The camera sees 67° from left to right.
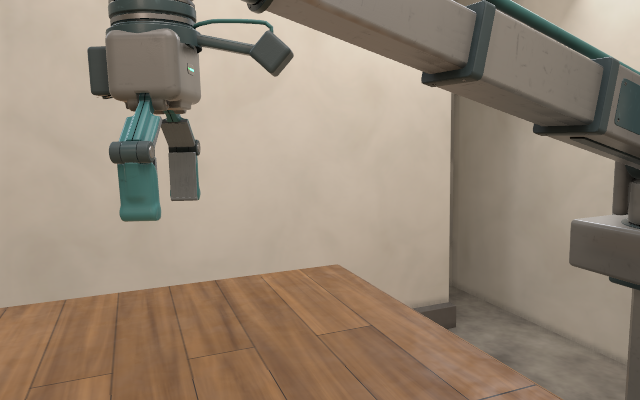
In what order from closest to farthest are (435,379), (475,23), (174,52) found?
1. (174,52)
2. (475,23)
3. (435,379)

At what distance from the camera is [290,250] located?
7.131ft

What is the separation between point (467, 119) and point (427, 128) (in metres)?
0.669

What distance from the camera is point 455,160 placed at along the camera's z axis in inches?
119.74

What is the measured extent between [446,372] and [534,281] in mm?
2161

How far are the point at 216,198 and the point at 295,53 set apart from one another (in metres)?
0.708

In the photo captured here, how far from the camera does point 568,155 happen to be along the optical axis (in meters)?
2.251

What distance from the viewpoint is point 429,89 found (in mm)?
2338

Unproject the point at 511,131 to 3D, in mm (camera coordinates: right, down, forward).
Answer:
(1024, -366, 2577)

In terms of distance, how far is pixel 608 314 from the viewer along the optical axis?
2.117 m

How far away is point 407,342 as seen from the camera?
0.664m

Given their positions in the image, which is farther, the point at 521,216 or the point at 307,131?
the point at 521,216

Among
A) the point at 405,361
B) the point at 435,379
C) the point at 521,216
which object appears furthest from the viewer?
the point at 521,216

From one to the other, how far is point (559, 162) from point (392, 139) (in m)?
0.805

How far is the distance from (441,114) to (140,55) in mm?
2188

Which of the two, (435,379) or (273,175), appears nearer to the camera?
(435,379)

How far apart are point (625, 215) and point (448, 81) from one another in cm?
61.1

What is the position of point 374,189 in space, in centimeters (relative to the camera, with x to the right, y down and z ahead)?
(25.9, -5.0, 229.2)

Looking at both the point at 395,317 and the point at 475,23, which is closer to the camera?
the point at 475,23

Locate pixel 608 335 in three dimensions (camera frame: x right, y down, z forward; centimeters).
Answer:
(127.1, 59.7, 212.4)

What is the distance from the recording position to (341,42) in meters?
2.146

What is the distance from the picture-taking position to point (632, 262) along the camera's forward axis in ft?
2.582

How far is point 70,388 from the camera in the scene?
563 millimetres
